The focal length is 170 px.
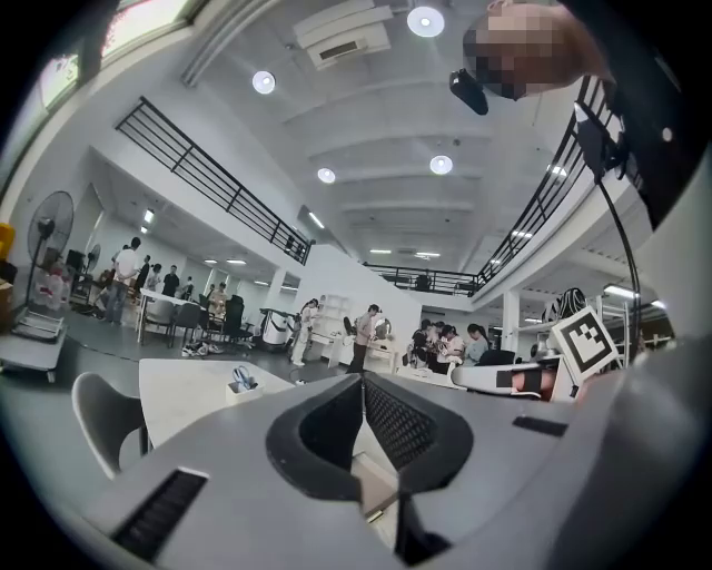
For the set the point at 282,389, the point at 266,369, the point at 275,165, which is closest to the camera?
the point at 282,389

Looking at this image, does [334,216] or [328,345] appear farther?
[334,216]

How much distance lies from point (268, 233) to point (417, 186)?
15.761 ft

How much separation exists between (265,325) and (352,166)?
5336 millimetres

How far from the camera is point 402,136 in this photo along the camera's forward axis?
135.76 inches

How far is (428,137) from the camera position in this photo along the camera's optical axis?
327.6cm

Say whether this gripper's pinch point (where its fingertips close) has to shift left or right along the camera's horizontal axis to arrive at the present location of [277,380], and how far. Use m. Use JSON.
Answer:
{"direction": "left", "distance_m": 0.452}

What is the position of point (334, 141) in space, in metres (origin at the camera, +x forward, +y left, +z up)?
(3.943, 0.739, 4.249)

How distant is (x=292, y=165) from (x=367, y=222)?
3.826m

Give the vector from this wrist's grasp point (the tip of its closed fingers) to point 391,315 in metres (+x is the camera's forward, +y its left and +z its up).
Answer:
(4.025, -0.781, -0.655)

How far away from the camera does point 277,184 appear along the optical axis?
4.085 m

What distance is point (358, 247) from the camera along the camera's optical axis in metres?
9.129

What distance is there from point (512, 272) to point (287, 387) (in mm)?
3696

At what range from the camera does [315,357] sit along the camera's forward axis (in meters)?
4.230

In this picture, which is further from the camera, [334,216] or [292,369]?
[334,216]

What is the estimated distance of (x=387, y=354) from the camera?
3.600m

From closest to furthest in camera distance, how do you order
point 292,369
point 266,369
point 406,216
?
point 266,369
point 292,369
point 406,216

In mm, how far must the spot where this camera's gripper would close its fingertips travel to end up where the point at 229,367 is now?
1008

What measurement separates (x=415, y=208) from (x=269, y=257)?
5.231 m

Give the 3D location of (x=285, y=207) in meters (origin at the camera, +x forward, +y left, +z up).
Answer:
(4.564, 2.259, 2.435)

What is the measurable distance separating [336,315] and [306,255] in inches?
101.22

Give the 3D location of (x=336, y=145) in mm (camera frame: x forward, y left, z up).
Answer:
(4046, 684, 4209)

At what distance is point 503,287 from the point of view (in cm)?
280.3

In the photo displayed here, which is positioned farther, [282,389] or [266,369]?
[266,369]

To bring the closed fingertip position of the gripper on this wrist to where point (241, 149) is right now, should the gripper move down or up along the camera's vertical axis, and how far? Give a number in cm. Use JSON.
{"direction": "up", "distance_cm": 337.6}

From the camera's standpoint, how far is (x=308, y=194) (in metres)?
5.203

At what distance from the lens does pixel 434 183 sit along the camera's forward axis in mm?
4543
